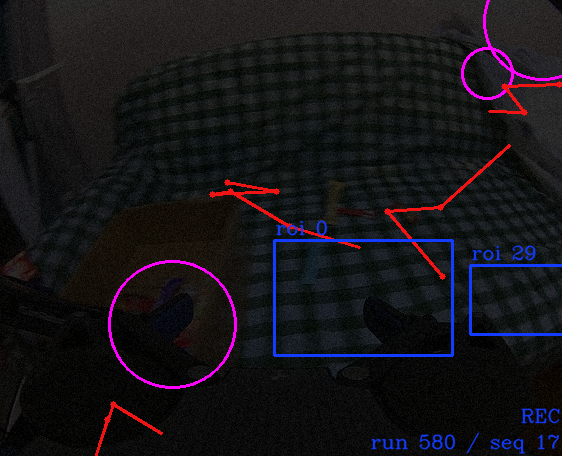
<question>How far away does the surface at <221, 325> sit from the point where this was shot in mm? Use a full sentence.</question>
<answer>The surface at <221, 325> appears at a camera distance of 314 mm.</answer>
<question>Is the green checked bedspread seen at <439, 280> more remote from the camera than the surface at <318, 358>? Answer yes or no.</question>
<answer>Yes</answer>
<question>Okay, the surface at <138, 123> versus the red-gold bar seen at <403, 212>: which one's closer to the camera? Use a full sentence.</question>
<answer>Measured from the camera, the closer of the surface at <138, 123> and the red-gold bar seen at <403, 212> is the red-gold bar seen at <403, 212>.</answer>
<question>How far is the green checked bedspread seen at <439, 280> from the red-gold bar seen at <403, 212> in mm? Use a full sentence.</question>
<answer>As the crow flies, the green checked bedspread seen at <439, 280> to the red-gold bar seen at <403, 212> is 211 mm.</answer>
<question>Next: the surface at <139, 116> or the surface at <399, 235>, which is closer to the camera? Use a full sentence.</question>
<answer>Of the surface at <139, 116> and the surface at <399, 235>, the shallower in depth is the surface at <399, 235>.</answer>
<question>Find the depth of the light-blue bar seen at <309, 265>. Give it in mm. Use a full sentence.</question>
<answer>From the lens, the light-blue bar seen at <309, 265> is about 488 mm away.</answer>
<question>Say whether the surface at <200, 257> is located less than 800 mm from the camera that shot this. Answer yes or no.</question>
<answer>Yes</answer>
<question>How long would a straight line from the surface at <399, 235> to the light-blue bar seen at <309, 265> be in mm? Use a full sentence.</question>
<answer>Measured point to point, the surface at <399, 235> and the light-blue bar seen at <309, 265> are 205 mm apart.</answer>
